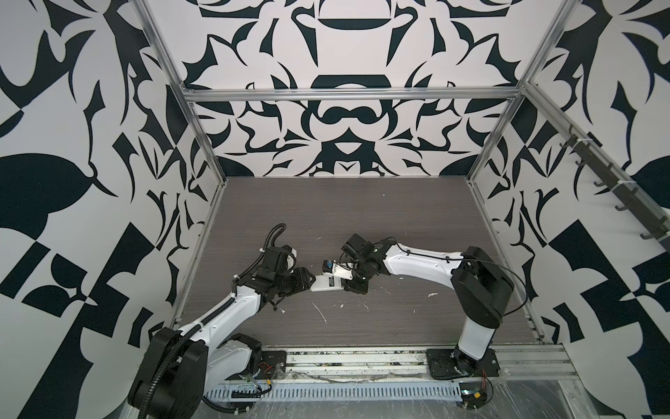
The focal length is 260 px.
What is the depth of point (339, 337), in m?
0.81
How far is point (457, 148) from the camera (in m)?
1.16
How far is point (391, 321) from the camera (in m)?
0.84
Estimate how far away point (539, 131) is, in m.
0.88
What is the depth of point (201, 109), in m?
0.99
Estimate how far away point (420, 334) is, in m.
0.81
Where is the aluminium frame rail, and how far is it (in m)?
(358, 95), 0.935 m
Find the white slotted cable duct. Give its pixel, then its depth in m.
(437, 390), 0.723 m
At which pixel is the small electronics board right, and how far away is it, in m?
(474, 395), 0.717 m
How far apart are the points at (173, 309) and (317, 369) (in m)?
0.54
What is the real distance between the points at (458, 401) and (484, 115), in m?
0.96
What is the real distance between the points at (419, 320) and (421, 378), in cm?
15.9
